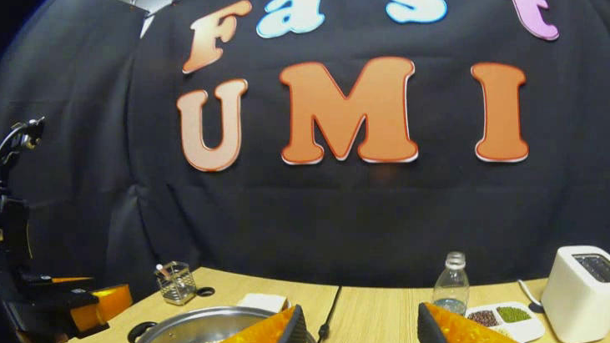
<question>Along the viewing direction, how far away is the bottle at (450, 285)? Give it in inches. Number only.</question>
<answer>12.7</answer>
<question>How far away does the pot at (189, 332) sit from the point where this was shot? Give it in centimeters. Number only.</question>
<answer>28.0</answer>
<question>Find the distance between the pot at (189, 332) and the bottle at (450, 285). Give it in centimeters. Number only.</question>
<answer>38.4</answer>
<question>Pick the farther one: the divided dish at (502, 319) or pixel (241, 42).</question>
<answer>pixel (241, 42)</answer>
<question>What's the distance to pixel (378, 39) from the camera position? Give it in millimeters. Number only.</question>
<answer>590</answer>
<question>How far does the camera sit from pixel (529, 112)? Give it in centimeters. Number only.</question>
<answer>48.5</answer>
